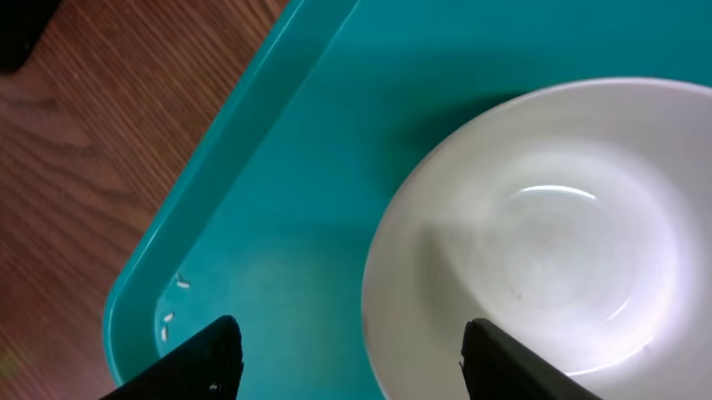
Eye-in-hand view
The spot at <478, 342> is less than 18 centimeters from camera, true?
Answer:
yes
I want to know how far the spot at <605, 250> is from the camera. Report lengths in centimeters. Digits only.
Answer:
13.1
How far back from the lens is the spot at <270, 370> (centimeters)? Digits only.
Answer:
17.1
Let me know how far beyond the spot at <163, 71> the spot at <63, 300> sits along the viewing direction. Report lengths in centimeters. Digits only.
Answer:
3.0
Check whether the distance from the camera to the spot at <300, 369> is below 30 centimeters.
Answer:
yes
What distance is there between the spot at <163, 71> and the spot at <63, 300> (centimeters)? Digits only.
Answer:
13.2
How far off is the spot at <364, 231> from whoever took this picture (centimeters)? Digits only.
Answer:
15.4
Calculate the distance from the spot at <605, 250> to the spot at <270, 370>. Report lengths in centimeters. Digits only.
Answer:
14.5
